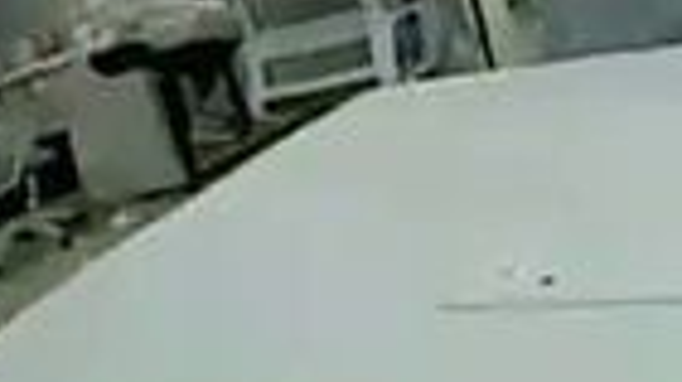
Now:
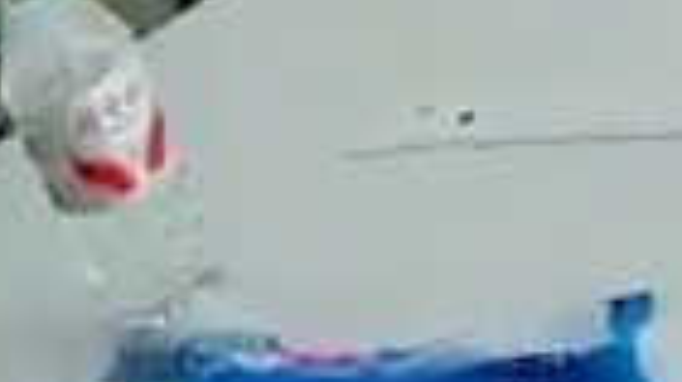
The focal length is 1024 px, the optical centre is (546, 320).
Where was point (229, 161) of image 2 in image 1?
[323, 311]
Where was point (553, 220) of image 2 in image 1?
[641, 366]
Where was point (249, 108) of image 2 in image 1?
[329, 263]
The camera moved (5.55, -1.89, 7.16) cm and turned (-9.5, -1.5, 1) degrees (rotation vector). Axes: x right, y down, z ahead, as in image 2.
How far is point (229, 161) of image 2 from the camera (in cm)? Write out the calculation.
In image 1: (323, 311)
Lens distortion: too large to triangulate
Depth by eye ≈ 57.3 cm
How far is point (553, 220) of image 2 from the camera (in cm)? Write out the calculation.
In image 1: (641, 366)
Lens distortion: small
Without the rotation = (641, 366) rotated by (9.5, 1.5, -1) degrees = (668, 194)
Parallax in x = 668 - 553 = 115 px
Pixels from centre = 668 - 546 = 122 px
Depth = (focal length * move right - pixels from centre * move ahead) / parallax = (1024 * 5.55 - 122 * 7.16) / 115 = (5683.2 - 873.52) / 115 = 4809.68 / 115 = 41.8 cm
